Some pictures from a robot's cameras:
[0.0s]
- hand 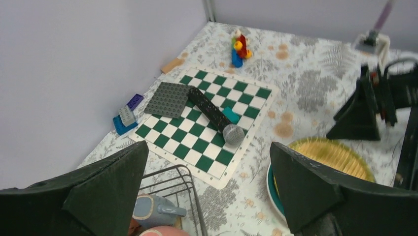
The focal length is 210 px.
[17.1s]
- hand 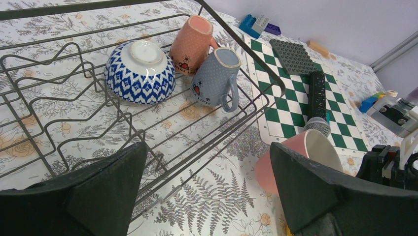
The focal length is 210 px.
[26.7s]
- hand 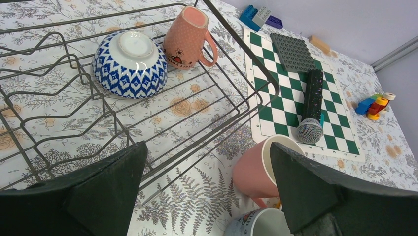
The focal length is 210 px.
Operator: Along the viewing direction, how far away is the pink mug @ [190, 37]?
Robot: From where the picture was taken, the pink mug @ [190, 37] is about 32.9 cm away.
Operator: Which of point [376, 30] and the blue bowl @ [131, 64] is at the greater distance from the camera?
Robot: Of point [376, 30] and the blue bowl @ [131, 64], the one sitting further away is point [376, 30].
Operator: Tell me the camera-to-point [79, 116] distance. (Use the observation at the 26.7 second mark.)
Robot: The camera is separated from point [79, 116] by 30.4 cm.
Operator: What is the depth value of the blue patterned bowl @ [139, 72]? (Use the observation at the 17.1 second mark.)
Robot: The range from the camera to the blue patterned bowl @ [139, 72] is 30.7 cm.
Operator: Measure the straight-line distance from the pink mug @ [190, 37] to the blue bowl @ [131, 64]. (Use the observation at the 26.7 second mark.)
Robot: Going straight from the pink mug @ [190, 37] to the blue bowl @ [131, 64] covers 10.1 cm.
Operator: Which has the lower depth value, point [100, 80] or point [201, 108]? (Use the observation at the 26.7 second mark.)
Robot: Comparing point [100, 80] with point [201, 108], the nearer to the camera is point [100, 80].
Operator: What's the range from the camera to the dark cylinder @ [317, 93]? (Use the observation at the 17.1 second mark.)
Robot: The camera sees the dark cylinder @ [317, 93] at a depth of 51.6 cm.
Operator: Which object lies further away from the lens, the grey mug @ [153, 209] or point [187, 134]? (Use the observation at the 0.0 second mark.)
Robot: Of the two, the grey mug @ [153, 209] and point [187, 134], the farther is point [187, 134].
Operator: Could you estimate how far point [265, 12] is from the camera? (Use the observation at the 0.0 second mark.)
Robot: Relative to the camera, point [265, 12] sits at a depth of 74.7 cm.
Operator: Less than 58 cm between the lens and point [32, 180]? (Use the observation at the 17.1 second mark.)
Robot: Yes.
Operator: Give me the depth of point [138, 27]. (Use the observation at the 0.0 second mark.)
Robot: From where the picture was taken, point [138, 27] is about 62.9 cm away.
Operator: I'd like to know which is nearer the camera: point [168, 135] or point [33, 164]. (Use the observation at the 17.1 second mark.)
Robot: Between point [33, 164] and point [168, 135], the nearer to the camera turns out to be point [33, 164].
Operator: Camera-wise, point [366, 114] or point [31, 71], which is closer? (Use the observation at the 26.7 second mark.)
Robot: Between point [31, 71] and point [366, 114], the nearer to the camera turns out to be point [31, 71].
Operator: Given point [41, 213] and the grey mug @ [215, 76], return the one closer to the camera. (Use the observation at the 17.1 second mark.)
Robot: Measured from the camera, the closer of point [41, 213] and the grey mug @ [215, 76] is point [41, 213].
